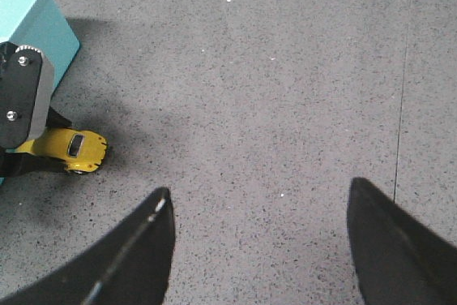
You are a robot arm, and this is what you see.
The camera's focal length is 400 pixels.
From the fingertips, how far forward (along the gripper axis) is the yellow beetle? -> 11 inches.
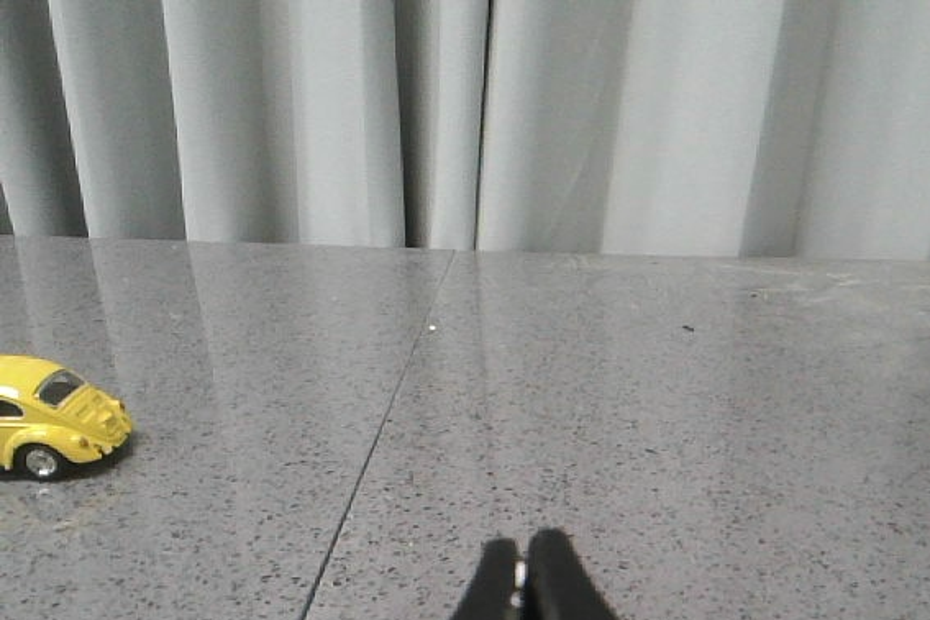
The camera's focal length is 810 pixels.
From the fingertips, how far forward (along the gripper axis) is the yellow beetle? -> 8 inches.
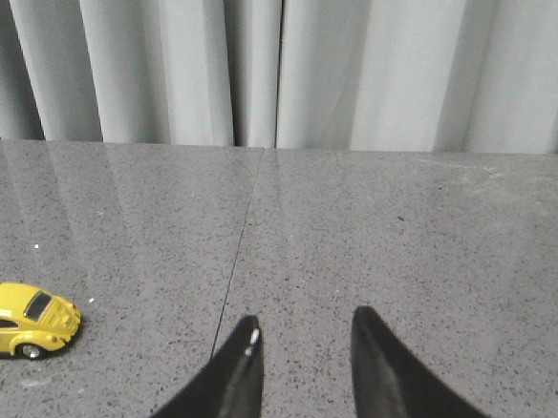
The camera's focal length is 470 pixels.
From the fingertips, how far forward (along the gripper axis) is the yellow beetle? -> 7 inches.
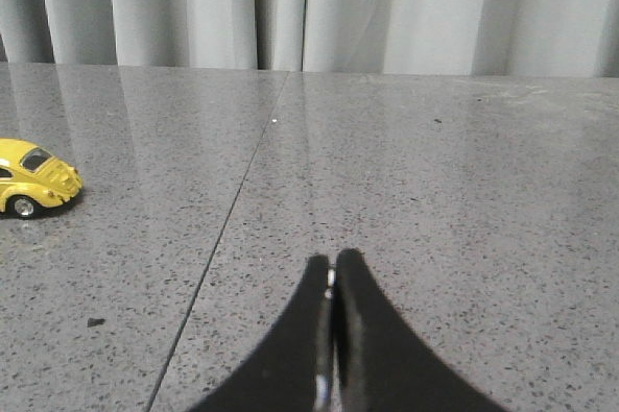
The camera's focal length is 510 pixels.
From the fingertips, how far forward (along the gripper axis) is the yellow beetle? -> 8 inches.
